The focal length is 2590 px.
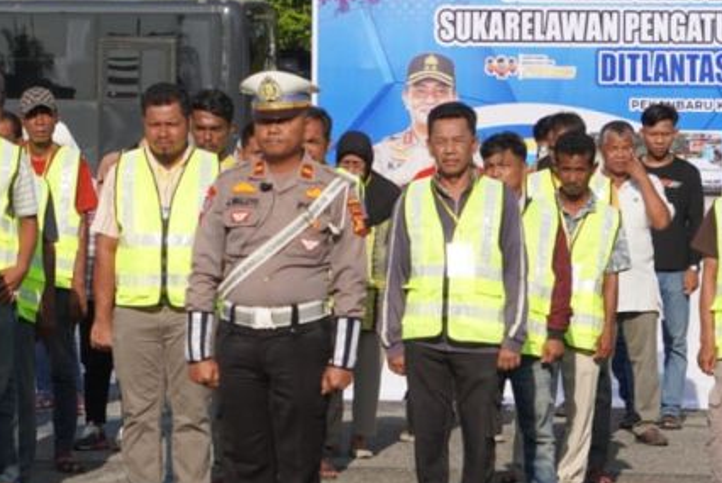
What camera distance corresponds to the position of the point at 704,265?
1117 cm

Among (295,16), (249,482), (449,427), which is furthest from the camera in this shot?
(295,16)

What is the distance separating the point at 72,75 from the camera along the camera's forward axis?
2807 centimetres

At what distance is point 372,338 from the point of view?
47.0 feet

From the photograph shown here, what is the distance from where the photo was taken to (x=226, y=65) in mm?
27130

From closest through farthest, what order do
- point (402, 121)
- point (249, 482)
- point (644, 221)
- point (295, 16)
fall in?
point (249, 482), point (644, 221), point (402, 121), point (295, 16)

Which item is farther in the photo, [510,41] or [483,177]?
[510,41]

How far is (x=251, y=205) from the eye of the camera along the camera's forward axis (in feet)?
31.1

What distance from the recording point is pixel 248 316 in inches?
370

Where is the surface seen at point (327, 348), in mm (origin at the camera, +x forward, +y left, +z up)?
(9453, 121, -389)

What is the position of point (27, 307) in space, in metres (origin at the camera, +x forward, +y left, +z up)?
(12.31, 1.59, -0.32)

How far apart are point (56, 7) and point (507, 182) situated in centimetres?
1627

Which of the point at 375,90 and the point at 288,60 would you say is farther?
the point at 288,60

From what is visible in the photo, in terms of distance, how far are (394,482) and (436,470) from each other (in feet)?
7.56

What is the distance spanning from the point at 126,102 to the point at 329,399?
18785 millimetres

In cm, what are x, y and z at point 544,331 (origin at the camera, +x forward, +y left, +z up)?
(1190, -84, -41)

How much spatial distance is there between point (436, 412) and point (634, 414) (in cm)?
446

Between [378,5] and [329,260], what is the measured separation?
9.05 meters

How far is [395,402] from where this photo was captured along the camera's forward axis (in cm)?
1719

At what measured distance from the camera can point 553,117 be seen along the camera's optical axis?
13.5 m

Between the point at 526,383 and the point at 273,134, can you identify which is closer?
the point at 273,134

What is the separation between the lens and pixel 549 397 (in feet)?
39.5

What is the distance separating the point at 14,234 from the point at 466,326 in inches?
87.2
